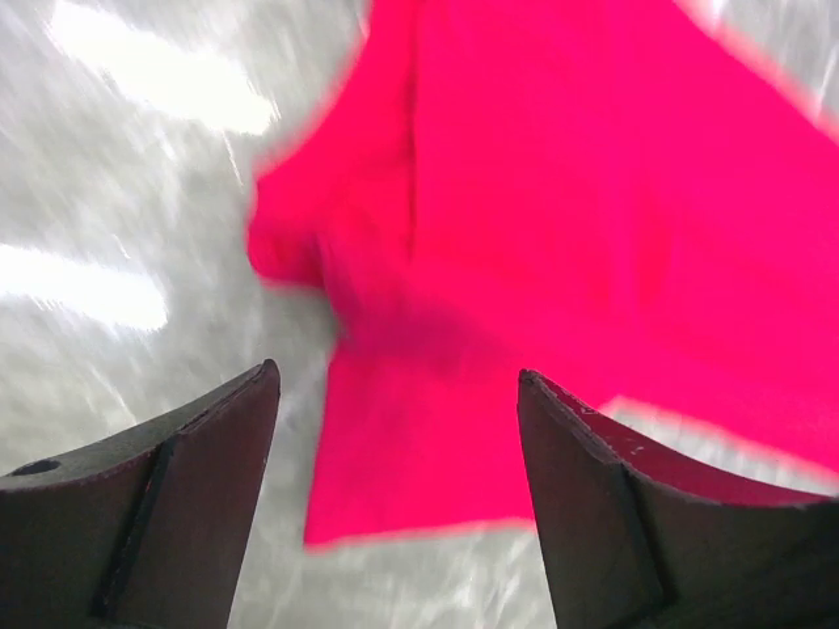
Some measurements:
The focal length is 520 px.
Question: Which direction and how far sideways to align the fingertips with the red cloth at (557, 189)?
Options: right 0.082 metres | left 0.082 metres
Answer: right 0.082 metres

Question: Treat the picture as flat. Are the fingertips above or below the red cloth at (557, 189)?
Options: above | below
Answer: below

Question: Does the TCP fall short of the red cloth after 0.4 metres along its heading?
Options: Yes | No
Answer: No

